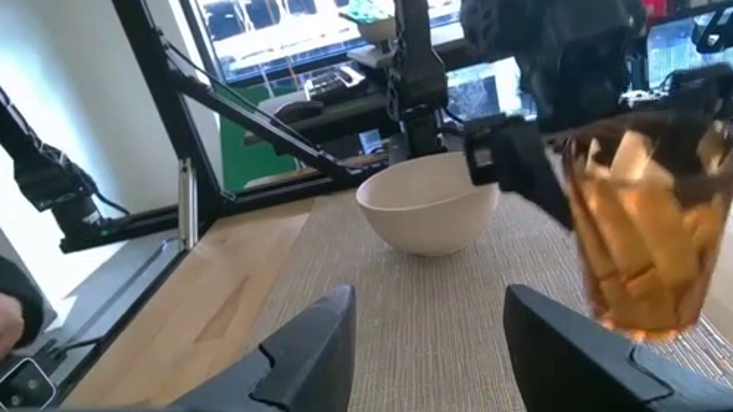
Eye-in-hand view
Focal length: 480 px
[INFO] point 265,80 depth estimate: 348.5 cm
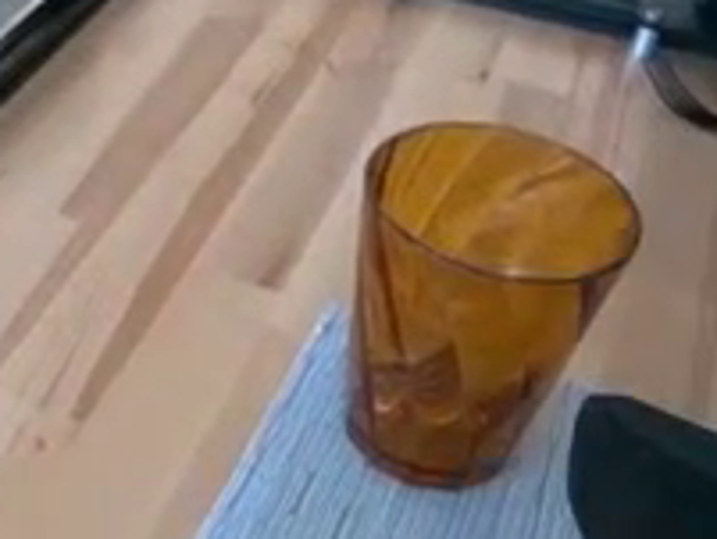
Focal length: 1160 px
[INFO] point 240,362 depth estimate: 50.1 cm
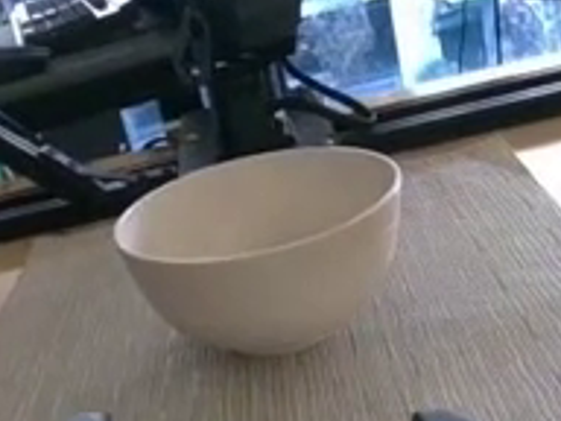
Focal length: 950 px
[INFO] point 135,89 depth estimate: 109.6 cm
